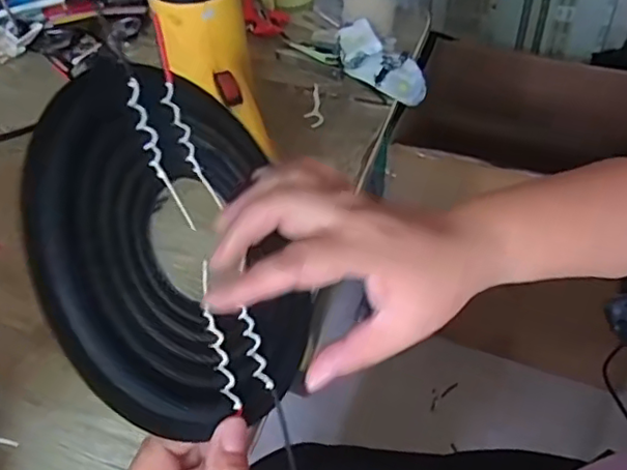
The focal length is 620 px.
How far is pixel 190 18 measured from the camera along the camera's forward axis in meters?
0.448

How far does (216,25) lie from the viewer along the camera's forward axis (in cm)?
45.1

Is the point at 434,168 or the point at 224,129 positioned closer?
the point at 224,129

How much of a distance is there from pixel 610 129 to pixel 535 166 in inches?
6.28

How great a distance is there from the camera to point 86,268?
0.243 meters

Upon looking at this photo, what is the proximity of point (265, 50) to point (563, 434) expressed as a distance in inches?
33.91

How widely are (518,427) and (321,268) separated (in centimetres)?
97.2

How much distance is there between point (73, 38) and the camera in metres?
0.693

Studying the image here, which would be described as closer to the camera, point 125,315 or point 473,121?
point 125,315

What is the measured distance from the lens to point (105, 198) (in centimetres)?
25.9

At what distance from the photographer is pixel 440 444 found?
1098mm

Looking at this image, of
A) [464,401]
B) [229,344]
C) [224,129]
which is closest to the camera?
[229,344]

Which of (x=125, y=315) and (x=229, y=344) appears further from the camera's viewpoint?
(x=229, y=344)

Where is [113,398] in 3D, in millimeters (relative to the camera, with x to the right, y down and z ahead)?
(-79, 64, 243)

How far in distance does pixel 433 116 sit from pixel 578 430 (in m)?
0.633

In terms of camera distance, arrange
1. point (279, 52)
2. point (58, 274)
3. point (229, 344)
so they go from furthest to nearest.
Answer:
point (279, 52), point (229, 344), point (58, 274)

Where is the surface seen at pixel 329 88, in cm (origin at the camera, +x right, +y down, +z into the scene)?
(1.5, -14.6, 62.0)

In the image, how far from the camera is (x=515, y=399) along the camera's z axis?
113.4 centimetres

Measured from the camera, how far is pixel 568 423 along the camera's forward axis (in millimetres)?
1117

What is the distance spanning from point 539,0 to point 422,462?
1.237 m

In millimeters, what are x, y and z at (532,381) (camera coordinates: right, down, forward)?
(400, 268, 1147)

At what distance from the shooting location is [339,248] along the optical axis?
0.914 ft

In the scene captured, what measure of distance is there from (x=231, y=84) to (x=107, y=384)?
27.1 centimetres
